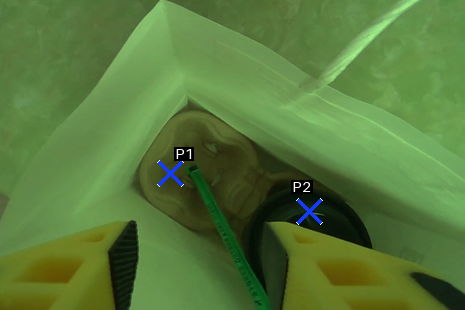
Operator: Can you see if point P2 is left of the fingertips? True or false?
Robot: False
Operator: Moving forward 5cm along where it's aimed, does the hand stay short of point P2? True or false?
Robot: True
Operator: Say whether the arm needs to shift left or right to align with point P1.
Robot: Left
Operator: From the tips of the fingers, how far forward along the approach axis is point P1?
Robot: About 20.3cm
